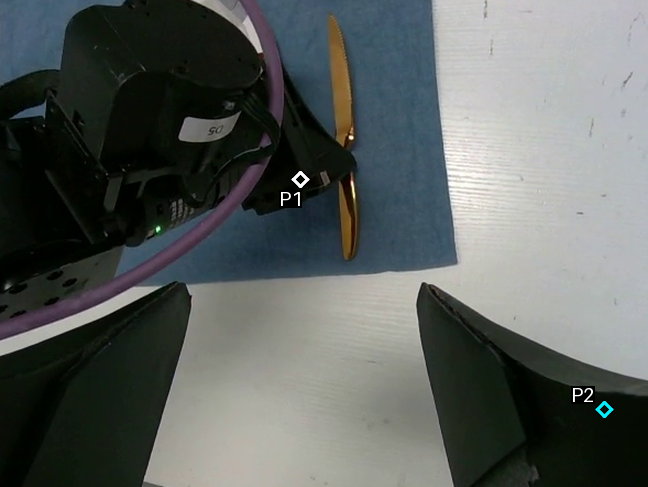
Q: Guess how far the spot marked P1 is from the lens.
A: ~0.285 m
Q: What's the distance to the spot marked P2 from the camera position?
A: ~0.053 m
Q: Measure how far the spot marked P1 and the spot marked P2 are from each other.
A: ~0.246 m
